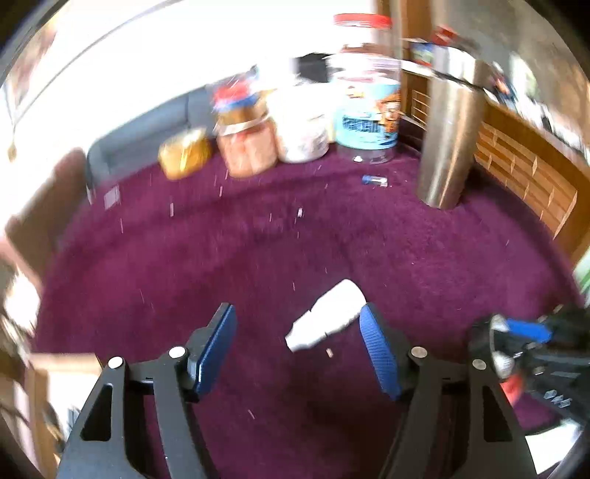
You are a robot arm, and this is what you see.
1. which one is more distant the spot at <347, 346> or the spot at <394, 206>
The spot at <394, 206>.
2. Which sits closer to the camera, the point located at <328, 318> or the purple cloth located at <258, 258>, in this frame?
The point located at <328, 318>.
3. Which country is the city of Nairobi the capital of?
Nairobi is the capital of Kenya.
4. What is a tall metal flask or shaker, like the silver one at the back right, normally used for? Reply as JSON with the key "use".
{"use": "holding or mixing drinks"}
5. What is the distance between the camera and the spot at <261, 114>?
27 centimeters.
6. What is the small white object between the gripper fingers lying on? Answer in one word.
Cloth
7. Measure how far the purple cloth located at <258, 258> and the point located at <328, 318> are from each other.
9 centimeters.
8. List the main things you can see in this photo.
There is a purple cloth, a small white object, several jars and containers, a silver metal flask or shaker, and black gripper fingers with blue tips.
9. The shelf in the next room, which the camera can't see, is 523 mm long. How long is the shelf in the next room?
523 mm long
